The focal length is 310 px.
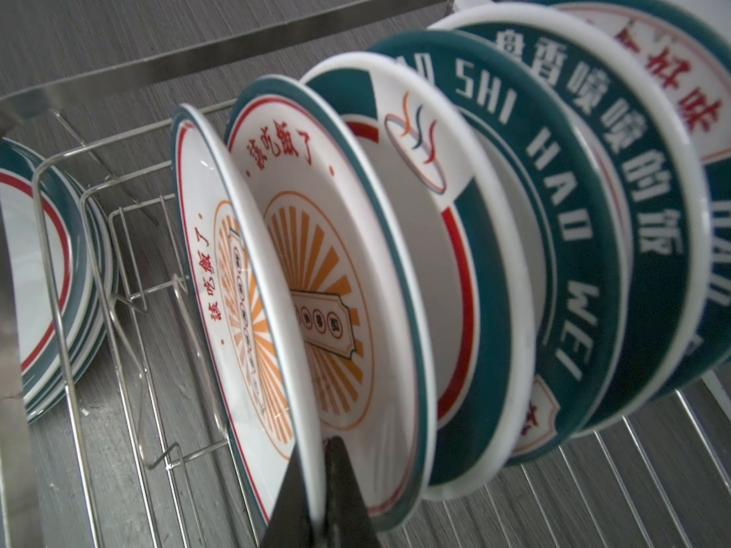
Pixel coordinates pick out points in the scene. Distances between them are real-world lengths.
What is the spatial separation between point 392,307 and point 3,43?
0.426 meters

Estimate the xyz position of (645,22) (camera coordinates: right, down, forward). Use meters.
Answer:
(0.090, -0.077, 0.118)

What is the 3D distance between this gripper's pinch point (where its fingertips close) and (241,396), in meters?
0.100

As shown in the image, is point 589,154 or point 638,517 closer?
point 589,154

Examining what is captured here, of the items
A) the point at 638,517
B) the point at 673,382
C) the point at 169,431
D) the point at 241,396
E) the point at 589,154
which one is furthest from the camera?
the point at 638,517

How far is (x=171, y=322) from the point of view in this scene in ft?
0.723

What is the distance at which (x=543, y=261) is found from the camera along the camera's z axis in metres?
0.110

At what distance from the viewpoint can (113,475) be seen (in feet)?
0.628

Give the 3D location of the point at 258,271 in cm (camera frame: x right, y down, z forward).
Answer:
(-2.6, -0.1, 7.0)

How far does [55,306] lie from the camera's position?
13.8cm

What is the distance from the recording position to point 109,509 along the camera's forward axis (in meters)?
0.187

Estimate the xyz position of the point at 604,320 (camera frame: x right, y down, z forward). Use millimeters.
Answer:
(68, 13, 101)

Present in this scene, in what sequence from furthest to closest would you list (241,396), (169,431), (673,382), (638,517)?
(638,517) > (169,431) > (241,396) > (673,382)

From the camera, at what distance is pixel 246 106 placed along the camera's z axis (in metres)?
0.121

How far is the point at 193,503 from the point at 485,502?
212mm

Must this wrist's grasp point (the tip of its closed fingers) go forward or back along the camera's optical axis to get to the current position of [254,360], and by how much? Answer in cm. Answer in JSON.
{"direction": "forward", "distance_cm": 5.2}

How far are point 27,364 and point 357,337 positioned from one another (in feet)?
0.719

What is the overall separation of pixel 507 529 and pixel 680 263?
0.225 m

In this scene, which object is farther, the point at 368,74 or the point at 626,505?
the point at 626,505

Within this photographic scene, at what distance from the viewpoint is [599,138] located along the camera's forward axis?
0.109 meters

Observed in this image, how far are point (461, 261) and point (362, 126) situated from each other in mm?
58

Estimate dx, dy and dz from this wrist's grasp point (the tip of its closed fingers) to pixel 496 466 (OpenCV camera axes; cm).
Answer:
(5.6, 0.6, 1.2)

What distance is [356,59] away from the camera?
109 millimetres

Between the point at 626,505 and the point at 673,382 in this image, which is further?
the point at 626,505

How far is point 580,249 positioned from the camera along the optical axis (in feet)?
0.336

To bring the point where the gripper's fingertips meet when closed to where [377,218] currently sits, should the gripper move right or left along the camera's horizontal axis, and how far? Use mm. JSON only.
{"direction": "right", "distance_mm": 18}

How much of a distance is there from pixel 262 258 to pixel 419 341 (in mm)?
46
